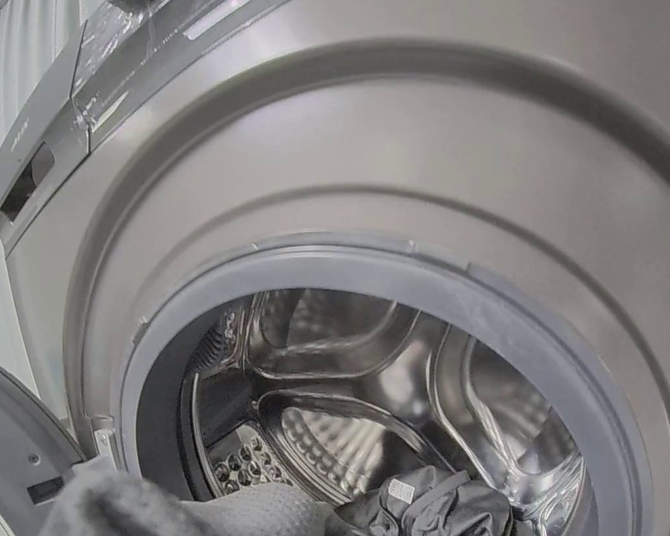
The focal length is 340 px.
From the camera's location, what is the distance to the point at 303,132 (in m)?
0.14

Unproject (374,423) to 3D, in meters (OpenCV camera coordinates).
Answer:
(0.057, 0.202, 0.422)

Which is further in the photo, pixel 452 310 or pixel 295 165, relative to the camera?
pixel 295 165

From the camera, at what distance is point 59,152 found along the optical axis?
18.7 cm

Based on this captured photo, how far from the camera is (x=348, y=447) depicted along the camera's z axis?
0.44 m

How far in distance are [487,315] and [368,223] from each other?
2.09 inches

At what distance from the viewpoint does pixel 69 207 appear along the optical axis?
7.48 inches

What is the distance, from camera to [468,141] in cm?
11.5

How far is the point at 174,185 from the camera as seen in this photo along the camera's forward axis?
6.38 inches

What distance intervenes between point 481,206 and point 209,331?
18.1 cm

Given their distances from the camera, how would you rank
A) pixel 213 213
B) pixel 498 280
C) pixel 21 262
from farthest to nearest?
pixel 21 262 > pixel 213 213 > pixel 498 280

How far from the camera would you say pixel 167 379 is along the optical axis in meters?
0.20

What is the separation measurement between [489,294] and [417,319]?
29.1 cm

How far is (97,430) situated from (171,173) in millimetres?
218

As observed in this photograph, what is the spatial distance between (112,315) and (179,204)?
0.10 metres

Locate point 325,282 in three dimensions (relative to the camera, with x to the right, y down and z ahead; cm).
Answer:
(-0.3, 0.5, 13.3)

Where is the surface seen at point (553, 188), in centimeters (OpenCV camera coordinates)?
(7.1, -2.9, 10.6)

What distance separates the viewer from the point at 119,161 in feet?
0.55

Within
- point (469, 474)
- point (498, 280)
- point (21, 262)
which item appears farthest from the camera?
point (469, 474)

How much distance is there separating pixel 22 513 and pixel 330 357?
0.39 m

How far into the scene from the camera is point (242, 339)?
19.73 inches

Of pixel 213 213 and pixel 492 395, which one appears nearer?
pixel 213 213

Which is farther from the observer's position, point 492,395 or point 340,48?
point 492,395
